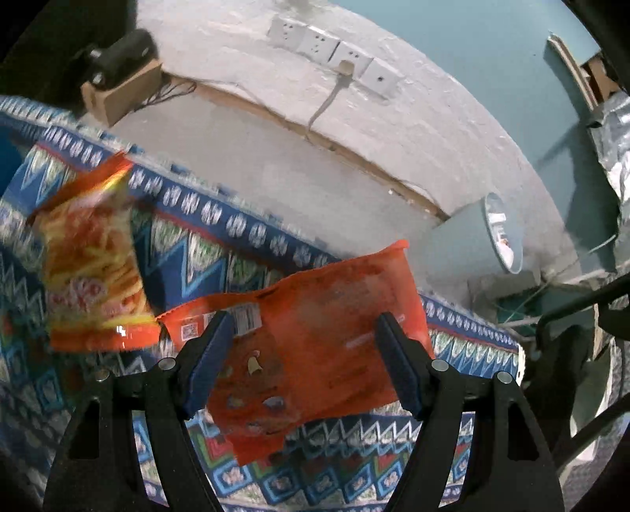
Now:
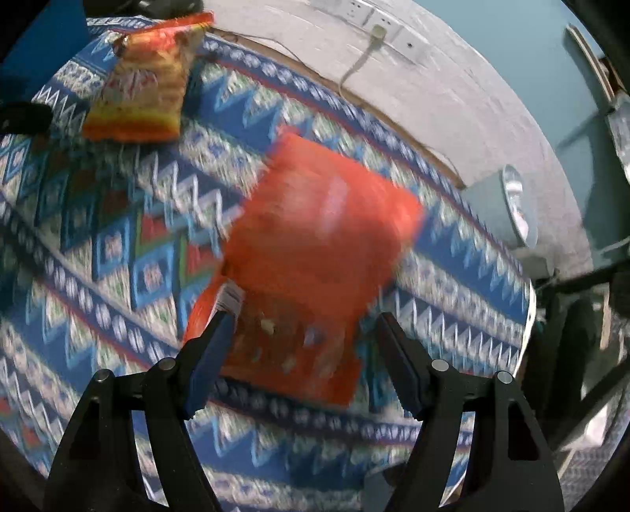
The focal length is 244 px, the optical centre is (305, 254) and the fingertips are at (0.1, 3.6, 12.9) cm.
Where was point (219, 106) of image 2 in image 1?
[186, 288]
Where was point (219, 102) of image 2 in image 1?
[185, 283]
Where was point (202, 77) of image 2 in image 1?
[153, 243]
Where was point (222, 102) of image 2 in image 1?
[188, 281]
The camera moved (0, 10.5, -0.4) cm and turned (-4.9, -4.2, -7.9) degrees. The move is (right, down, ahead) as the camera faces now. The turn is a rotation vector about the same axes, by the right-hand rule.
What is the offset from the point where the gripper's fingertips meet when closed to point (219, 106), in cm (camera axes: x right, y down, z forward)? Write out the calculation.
Same point in image 1: (186, 288)
Lens distortion: too large to triangulate
Depth by eye ~ 14.3 cm
Right of the camera ~ -6.2 cm
Down from the camera ~ -10.6 cm
From the fingertips = (right, down, depth) - fingertips = (-6.2, -10.6, 14.3) - (0.1, 3.6, 12.9) = (-6.3, -14.2, 1.4) cm
If I closed now, would that point be between the fingertips? no
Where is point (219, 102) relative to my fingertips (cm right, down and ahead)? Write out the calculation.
Same point in image 1: (185, 283)
Lens distortion: too large to triangulate
Depth by eye ~ 14.2 cm
Right of the camera ~ -6.1 cm
Down from the camera ~ -11.0 cm
From the fingertips = (right, down, depth) - fingertips = (-6.1, -11.0, 14.2) - (0.1, 3.6, 12.9) = (-6.2, -14.6, 1.3) cm
If I closed now, would that point be between the fingertips? no
